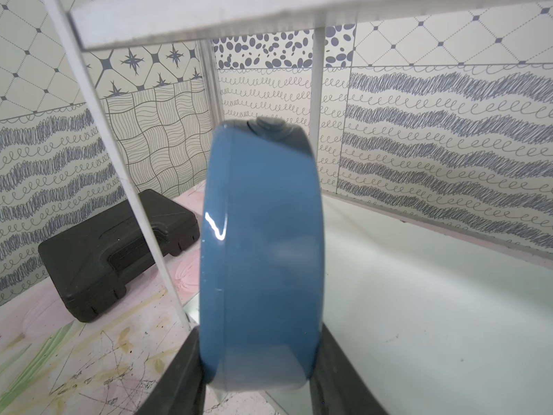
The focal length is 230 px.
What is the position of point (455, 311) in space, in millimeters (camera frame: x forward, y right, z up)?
(173, 121, -66)

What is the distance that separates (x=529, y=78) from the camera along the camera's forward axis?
366 mm

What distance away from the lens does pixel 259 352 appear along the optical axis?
72mm

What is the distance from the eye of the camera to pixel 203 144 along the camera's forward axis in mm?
704

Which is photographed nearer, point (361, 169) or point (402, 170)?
point (402, 170)

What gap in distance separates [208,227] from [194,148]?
678mm

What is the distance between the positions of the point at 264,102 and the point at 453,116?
0.401 metres

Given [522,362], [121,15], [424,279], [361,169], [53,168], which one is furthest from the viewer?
[361,169]

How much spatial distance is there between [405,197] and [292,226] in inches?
21.33

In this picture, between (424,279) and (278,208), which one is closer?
(278,208)

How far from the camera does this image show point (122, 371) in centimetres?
28.4

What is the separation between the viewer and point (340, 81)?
0.495 meters

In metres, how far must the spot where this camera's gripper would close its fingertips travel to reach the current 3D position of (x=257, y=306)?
0.035

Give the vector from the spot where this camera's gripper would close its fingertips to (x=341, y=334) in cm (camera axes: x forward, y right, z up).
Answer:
(6.5, 5.1, -2.9)

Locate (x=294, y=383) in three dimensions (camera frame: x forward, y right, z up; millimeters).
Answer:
(83, 6, -57)

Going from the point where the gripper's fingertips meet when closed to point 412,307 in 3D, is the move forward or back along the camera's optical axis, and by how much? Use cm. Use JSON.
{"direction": "forward", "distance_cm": 8.0}

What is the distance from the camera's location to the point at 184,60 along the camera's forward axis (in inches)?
22.86

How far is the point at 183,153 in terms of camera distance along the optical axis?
65.2 cm

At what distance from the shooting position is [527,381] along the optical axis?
142 mm

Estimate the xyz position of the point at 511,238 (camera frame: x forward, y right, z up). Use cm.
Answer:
(47.2, 42.8, -5.3)

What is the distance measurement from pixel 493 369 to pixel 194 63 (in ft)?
2.418

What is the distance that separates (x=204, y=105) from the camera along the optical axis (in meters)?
0.673

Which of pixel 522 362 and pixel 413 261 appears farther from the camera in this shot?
pixel 413 261

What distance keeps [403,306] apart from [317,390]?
11.9cm

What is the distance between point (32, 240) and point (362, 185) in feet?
2.319

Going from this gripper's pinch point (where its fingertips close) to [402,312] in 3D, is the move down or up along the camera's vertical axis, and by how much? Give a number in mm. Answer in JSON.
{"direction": "down", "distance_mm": 19}

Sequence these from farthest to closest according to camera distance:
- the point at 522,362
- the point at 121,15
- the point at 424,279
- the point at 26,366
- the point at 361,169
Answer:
the point at 361,169, the point at 26,366, the point at 424,279, the point at 522,362, the point at 121,15
